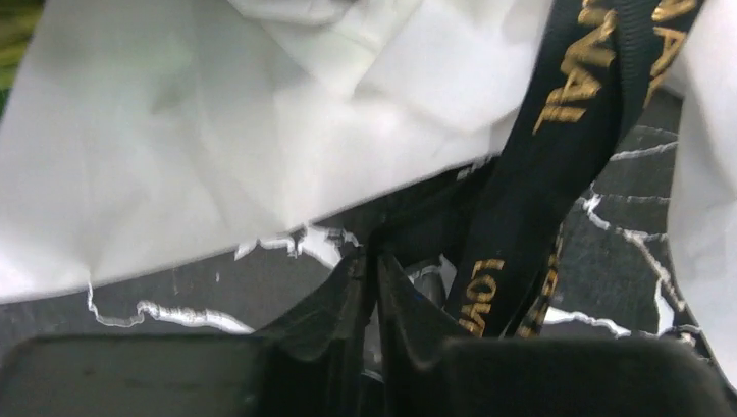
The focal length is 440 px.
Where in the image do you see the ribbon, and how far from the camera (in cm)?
(574, 91), 9.2 cm

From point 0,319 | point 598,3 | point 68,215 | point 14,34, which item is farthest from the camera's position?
point 0,319

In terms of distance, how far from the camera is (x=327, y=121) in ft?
0.380

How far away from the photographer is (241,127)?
118 millimetres

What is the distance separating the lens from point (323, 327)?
0.269ft

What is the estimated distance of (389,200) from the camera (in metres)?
0.144

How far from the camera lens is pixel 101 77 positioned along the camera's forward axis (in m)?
0.109

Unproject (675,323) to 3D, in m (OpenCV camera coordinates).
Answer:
(0.107, 0.040, 0.149)

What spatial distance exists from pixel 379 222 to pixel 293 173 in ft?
0.130

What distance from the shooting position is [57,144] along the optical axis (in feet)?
0.380

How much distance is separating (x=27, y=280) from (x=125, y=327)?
0.042 metres

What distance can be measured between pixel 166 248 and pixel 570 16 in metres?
0.120

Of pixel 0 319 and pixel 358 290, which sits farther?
pixel 0 319

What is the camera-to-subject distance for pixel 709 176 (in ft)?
0.314

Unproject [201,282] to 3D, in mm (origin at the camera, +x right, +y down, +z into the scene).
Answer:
(-61, 27, 162)

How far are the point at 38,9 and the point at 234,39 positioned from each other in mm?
44

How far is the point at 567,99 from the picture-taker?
0.307 ft

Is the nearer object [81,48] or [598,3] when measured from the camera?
[598,3]
